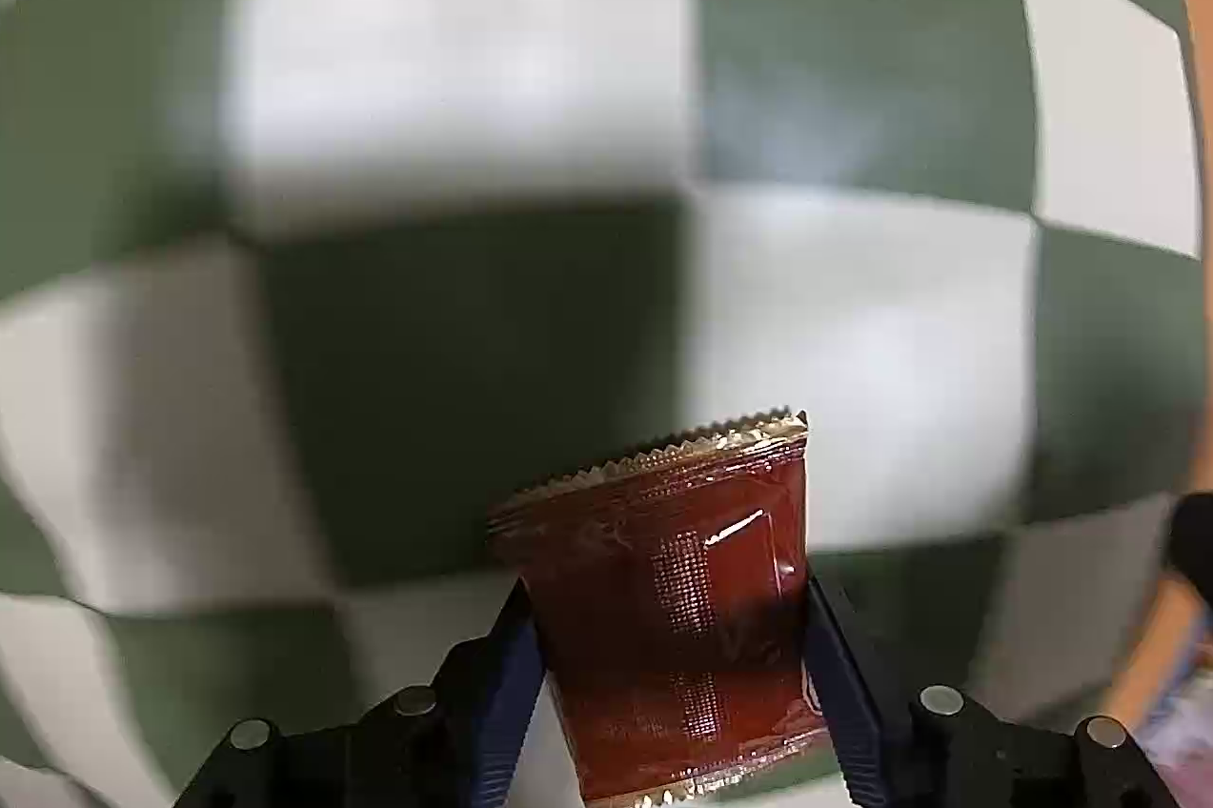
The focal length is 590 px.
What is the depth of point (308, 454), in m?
0.086
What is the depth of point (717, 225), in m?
0.092
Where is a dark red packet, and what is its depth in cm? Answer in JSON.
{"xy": [661, 568], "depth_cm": 10.5}
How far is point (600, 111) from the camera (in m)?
0.079
